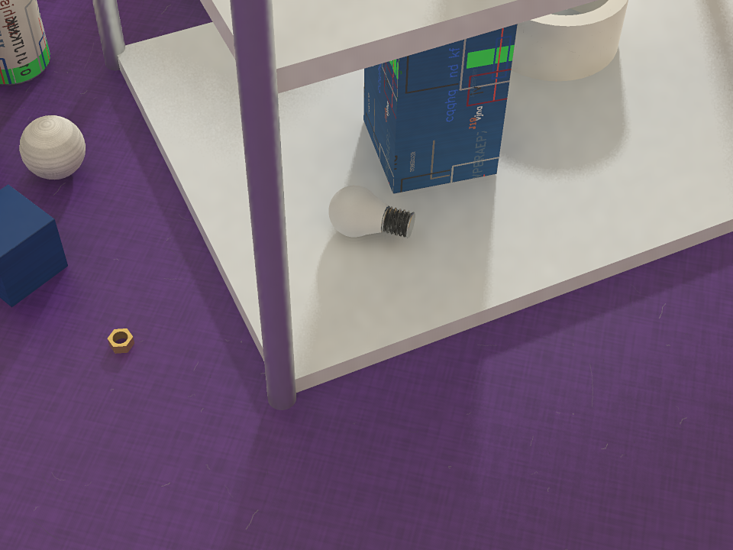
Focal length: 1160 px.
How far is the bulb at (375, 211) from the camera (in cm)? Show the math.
True span ≈ 5.2 cm
Opposite edges: (328, 211), (414, 212)
Span in the image = √((414 − 328)² + (212 − 211)²) = 86 px
Depth = focal length × true span / span in the image = 1160 × 5.2 / 86 = 70.1 cm
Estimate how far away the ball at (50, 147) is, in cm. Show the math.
True span ≈ 4.0 cm
Opposite edges: (20, 147), (85, 147)
Span in the image = 85 − 20 = 65 px
Depth = focal length × true span / span in the image = 1160 × 4.0 / 65 = 71.4 cm
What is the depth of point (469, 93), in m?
0.694
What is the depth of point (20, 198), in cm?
69.6
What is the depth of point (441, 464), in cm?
63.3
